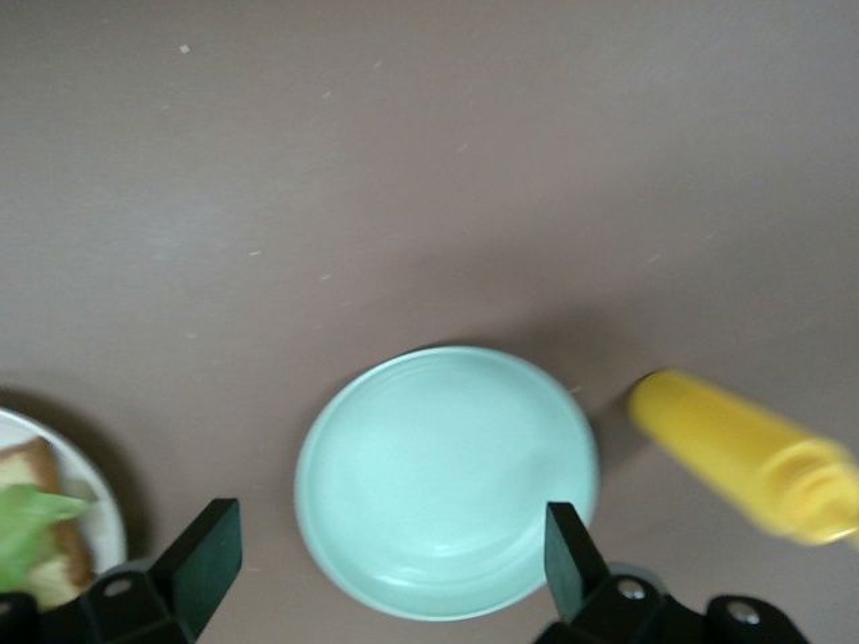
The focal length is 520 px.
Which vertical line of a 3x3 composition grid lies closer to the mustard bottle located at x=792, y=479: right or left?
Right.
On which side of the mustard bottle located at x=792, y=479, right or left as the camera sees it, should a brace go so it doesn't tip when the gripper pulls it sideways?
Left.
